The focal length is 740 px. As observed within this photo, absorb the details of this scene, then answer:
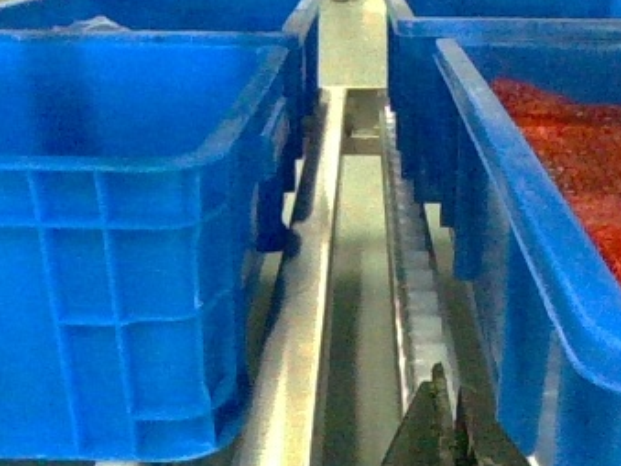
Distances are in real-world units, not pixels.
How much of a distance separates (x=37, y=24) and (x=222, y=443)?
2.234 ft

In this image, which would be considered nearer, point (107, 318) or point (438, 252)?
point (107, 318)

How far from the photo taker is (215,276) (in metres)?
0.370

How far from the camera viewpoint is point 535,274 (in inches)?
9.58

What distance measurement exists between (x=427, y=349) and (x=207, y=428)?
175mm

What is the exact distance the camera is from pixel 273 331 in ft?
1.434

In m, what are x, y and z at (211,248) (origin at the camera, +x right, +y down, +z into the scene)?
(-0.047, 0.008, 0.360)

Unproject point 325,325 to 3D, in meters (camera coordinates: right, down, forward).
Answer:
(0.010, 0.057, 0.451)

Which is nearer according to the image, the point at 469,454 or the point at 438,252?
the point at 469,454

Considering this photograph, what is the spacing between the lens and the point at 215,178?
34.2 centimetres

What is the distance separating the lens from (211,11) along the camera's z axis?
102.1cm

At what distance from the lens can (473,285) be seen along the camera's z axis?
0.543 metres

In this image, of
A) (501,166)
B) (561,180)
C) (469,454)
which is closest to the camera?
(469,454)

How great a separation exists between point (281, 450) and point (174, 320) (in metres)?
0.079

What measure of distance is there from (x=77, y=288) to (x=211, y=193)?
7.6cm

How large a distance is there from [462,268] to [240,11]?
60.7 centimetres

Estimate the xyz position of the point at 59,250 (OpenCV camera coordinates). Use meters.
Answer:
(-0.113, 0.008, 0.340)

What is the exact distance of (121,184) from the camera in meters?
0.324

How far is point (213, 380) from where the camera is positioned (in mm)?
386

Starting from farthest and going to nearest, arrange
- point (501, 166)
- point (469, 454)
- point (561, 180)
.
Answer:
point (561, 180)
point (501, 166)
point (469, 454)

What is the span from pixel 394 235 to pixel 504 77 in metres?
0.176

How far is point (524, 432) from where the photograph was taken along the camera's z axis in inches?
12.47
